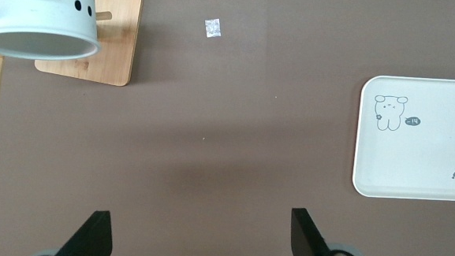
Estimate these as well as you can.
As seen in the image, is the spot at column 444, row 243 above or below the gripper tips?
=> below
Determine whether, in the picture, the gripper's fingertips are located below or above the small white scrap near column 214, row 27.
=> below
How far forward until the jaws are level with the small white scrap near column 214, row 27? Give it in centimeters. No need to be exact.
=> 37 cm
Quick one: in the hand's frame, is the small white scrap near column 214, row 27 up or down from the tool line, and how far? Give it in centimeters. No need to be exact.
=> 16 cm up
